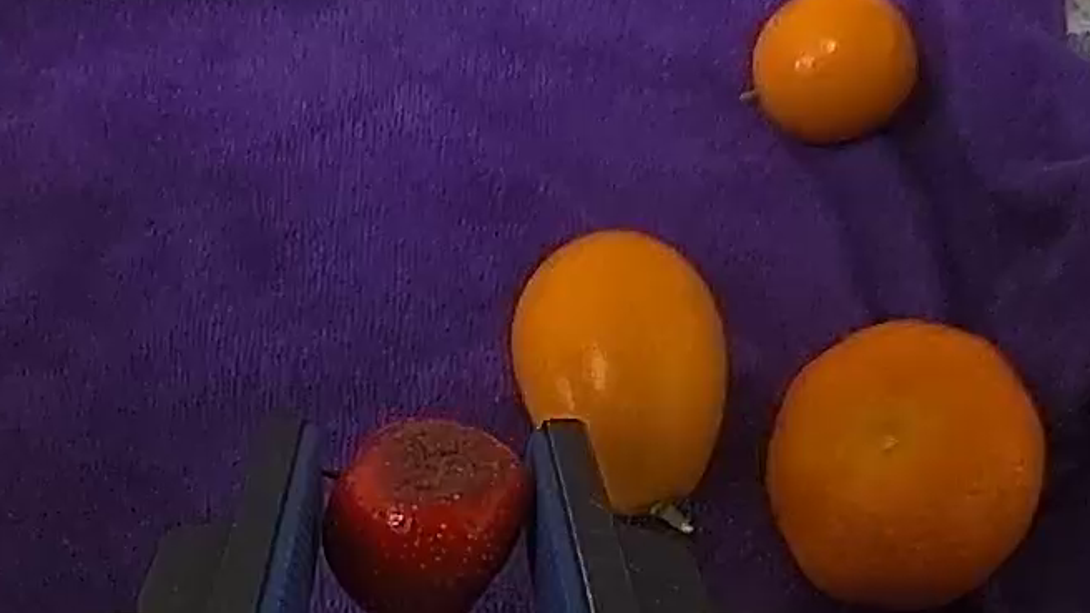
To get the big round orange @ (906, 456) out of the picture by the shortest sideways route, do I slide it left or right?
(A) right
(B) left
A
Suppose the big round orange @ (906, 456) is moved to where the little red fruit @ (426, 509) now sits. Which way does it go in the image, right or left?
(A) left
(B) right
A
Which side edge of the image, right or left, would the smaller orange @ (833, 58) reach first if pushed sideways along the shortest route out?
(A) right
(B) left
A
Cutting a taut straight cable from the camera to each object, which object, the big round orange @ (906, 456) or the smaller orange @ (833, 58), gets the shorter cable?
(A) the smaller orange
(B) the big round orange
B
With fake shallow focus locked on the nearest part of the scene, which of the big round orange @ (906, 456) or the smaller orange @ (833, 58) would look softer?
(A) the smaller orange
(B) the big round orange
A
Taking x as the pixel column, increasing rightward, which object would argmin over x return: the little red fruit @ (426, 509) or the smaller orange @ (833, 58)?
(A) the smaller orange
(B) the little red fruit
B
